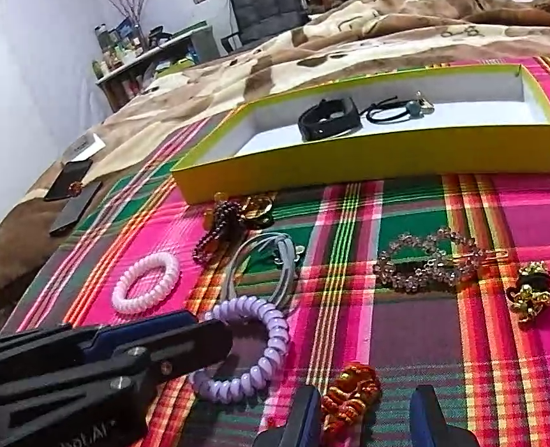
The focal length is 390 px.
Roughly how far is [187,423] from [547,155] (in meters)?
0.237

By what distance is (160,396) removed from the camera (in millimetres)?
167

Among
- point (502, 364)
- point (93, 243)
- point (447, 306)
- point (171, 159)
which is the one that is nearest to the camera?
point (502, 364)

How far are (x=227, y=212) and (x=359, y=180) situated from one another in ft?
0.287

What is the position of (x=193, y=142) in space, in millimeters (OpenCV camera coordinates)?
(-108, -106, 496)

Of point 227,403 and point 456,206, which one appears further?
point 456,206

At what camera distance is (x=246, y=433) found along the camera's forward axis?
13.4 centimetres

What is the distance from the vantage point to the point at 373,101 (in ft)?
1.178

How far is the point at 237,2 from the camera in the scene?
7.872 ft

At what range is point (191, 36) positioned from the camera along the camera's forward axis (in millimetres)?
2275

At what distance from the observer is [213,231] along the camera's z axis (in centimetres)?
24.7

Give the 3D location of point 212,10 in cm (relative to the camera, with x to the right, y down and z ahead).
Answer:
(-51.8, -153.8, 251.8)

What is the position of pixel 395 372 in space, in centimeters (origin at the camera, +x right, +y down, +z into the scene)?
(4.3, 5.5, 13.2)

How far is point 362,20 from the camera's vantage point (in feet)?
4.099

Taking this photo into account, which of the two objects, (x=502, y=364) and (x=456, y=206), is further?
(x=456, y=206)

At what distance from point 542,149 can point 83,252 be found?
384 millimetres

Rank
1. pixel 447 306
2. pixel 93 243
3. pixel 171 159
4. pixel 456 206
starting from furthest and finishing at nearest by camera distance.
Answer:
1. pixel 171 159
2. pixel 93 243
3. pixel 456 206
4. pixel 447 306

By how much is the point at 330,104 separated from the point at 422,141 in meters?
0.170

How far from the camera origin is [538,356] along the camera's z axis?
0.364 ft

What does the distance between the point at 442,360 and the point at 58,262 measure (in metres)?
0.375

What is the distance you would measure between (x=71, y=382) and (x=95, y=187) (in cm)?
74.3

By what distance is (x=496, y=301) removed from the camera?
139 mm

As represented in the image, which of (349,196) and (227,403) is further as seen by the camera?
(349,196)
